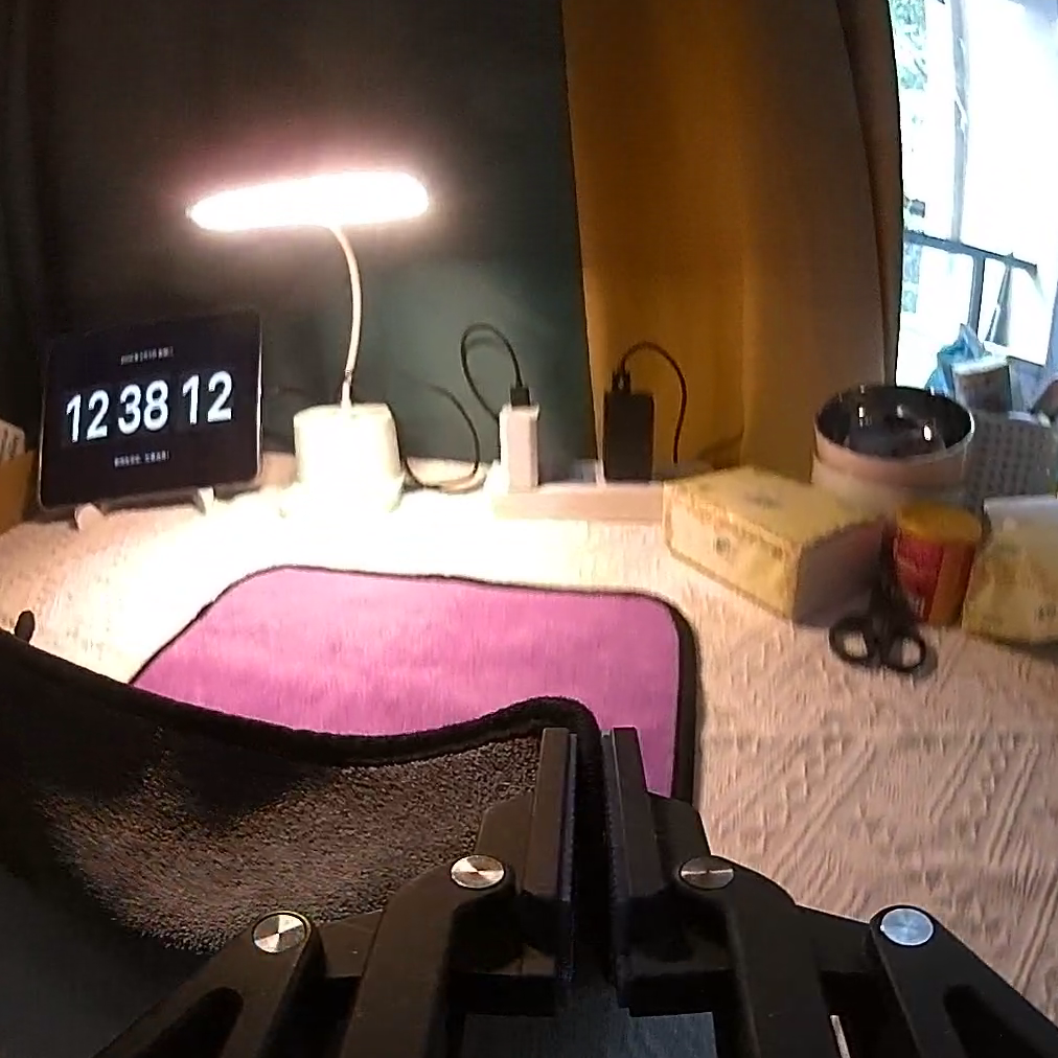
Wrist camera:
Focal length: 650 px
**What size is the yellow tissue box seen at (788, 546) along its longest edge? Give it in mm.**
approximately 143mm

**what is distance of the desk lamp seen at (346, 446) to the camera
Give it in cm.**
approximately 51.1cm

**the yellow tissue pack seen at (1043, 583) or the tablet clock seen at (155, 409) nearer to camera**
the yellow tissue pack

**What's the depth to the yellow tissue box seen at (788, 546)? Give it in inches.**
approximately 13.9in

